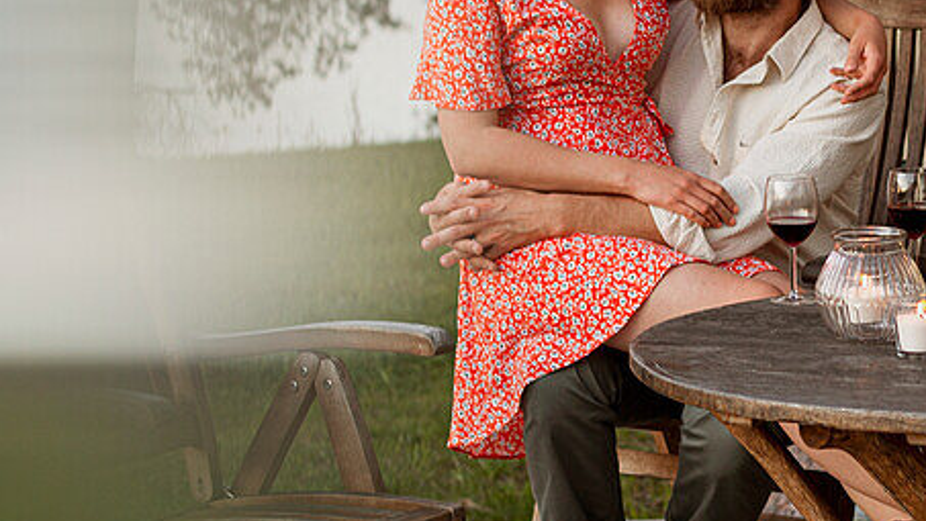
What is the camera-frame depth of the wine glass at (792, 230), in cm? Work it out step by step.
Opposite edges: (792, 174), (792, 305)
Physical size parallel to the image plane ≈ 16.9 cm
Size in the image = 305 - 174 = 131 px
Focal length ≈ 1860 px
Depth = focal length * physical size / size in the image = 1860 * 16.9 / 131 = 240.0 cm
